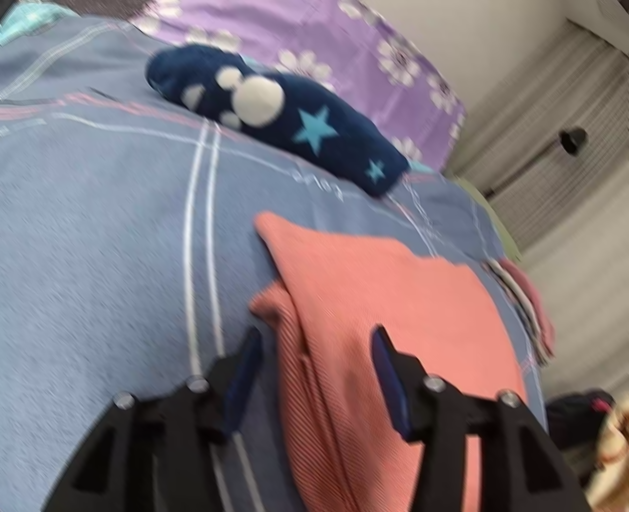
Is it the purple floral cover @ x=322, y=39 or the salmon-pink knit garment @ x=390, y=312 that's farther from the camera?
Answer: The purple floral cover
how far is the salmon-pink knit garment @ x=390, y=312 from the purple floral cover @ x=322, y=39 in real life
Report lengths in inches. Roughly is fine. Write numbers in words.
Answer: Thirty-nine inches
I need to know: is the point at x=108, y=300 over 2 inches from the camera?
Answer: Yes
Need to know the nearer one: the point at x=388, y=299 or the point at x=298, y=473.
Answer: The point at x=298, y=473
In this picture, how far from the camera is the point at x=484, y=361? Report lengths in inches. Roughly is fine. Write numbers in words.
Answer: Eight inches
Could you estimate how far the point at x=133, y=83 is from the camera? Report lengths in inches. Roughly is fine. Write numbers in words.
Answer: Eight inches
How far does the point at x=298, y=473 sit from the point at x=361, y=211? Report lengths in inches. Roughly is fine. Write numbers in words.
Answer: Ten inches
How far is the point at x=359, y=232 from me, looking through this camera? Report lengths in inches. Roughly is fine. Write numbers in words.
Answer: Ten inches
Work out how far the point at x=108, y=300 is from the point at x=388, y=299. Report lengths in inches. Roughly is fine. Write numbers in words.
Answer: Six inches
